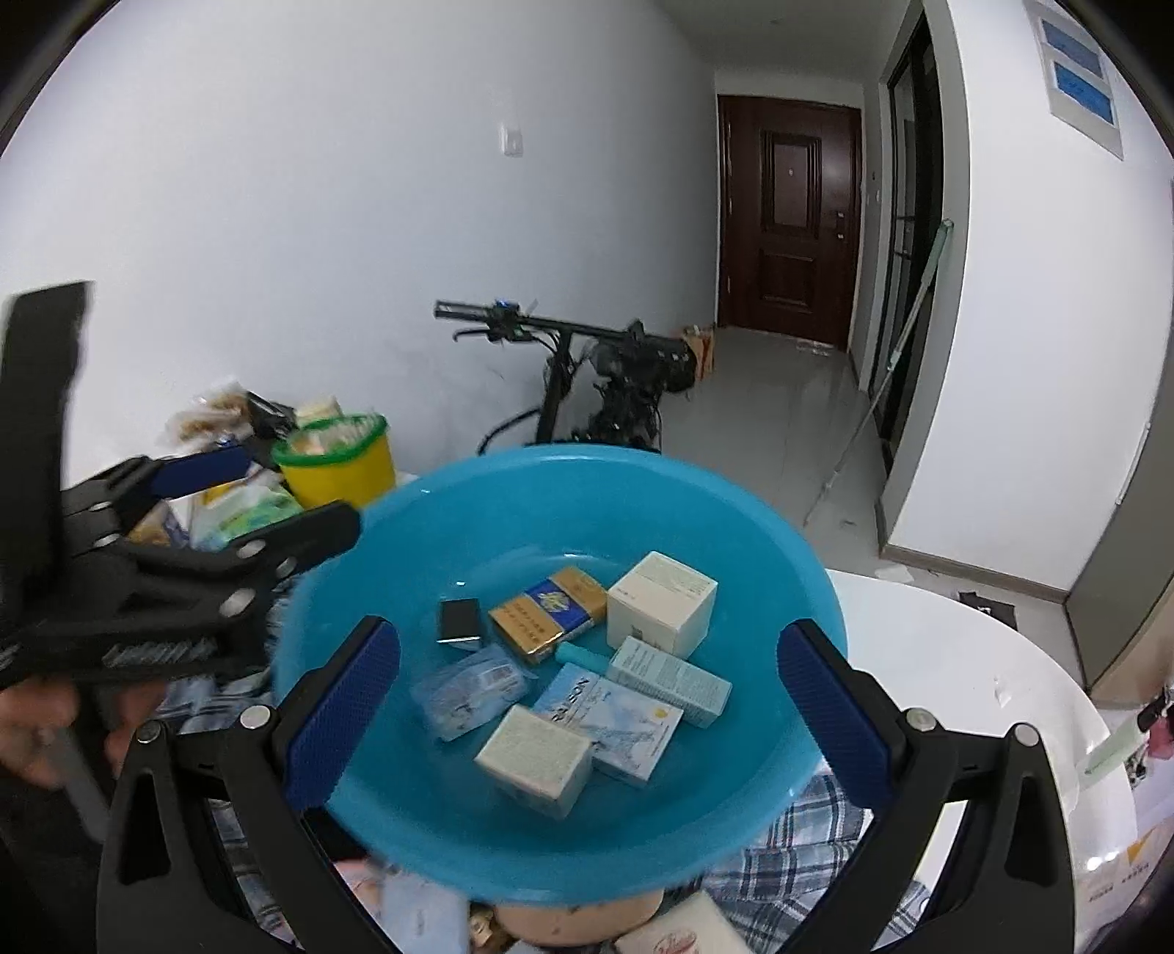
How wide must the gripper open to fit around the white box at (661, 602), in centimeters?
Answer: 7.4 centimeters
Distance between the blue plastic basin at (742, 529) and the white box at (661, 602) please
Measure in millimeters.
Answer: 82 millimeters
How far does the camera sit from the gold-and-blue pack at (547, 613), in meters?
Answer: 0.333 meters
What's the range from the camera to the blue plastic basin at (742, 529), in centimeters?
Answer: 31.4 centimeters
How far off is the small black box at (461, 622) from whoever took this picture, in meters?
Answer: 0.316 meters
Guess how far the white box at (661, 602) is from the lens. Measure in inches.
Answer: 11.4 inches
